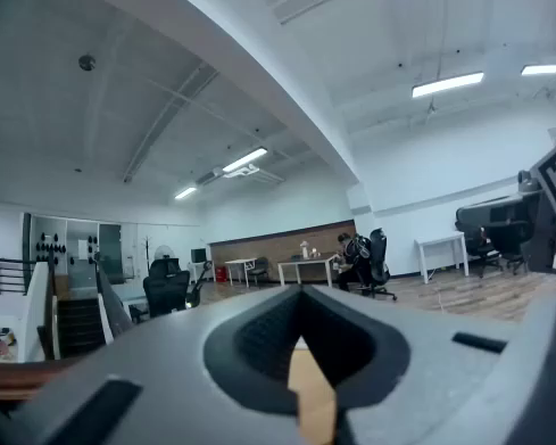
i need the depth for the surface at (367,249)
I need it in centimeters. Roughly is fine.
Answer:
Maybe 225 centimeters.
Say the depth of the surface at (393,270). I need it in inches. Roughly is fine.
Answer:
117 inches from the camera.
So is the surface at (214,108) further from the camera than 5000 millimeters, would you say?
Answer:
no
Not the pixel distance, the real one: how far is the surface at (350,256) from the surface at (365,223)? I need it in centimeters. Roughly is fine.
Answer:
Looks like 116 centimeters.
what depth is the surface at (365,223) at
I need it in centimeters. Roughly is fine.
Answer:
I'd say 314 centimeters.
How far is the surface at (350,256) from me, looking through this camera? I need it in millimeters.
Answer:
The surface at (350,256) sits about 2343 millimeters away.
